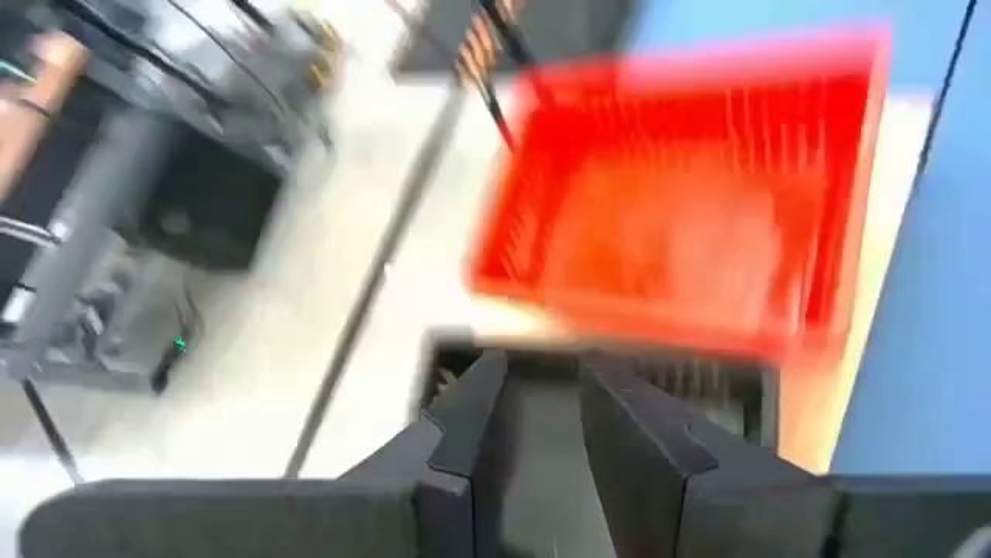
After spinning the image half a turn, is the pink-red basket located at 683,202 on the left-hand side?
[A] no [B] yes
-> B
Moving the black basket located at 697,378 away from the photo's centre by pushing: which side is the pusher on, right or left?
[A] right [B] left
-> B
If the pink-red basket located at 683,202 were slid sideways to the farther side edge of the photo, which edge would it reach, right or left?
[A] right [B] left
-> B
